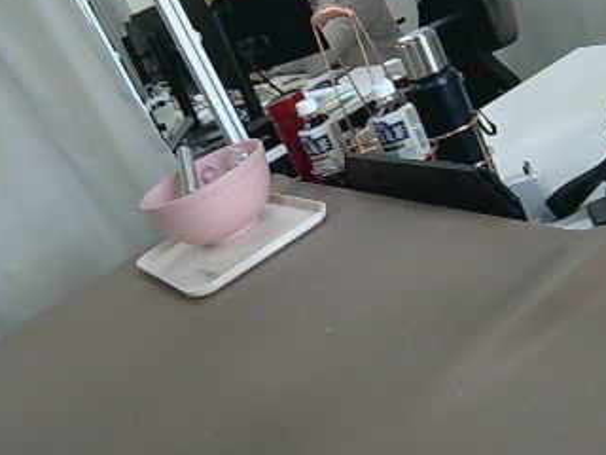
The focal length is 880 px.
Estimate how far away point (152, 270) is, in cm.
127.8
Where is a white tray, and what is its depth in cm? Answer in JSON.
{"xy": [197, 270], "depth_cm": 118.2}
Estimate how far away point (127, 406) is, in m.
0.902
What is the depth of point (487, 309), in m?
0.738
